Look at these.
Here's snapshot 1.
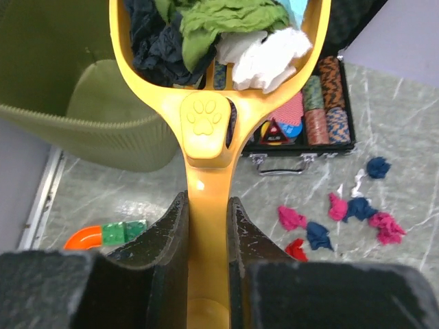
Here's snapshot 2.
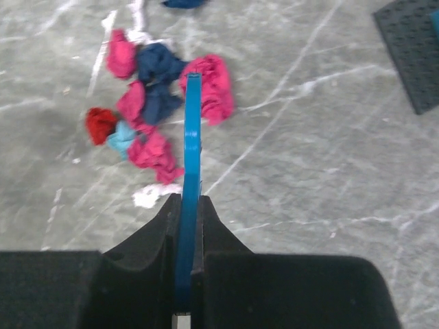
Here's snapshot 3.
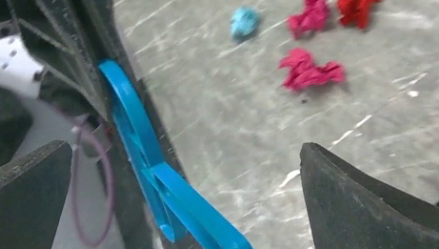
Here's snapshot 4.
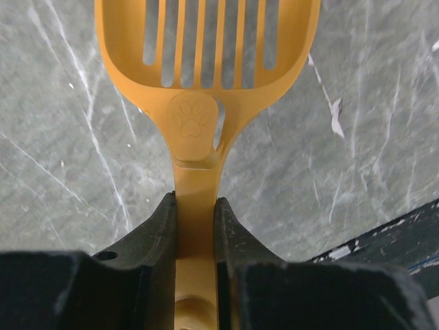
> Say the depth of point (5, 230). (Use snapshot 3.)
approximately 9.9 cm
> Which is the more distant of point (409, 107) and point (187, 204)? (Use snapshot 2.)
point (409, 107)
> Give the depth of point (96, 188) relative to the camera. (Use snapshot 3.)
approximately 60.2 cm
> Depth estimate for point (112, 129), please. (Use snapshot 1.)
approximately 23.3 cm
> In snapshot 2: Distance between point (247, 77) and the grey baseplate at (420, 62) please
approximately 19.0 cm
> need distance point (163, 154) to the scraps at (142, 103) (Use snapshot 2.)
approximately 5.9 cm
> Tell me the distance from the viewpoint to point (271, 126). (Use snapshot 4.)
approximately 23.1 cm
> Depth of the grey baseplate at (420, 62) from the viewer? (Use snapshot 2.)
approximately 33.7 cm
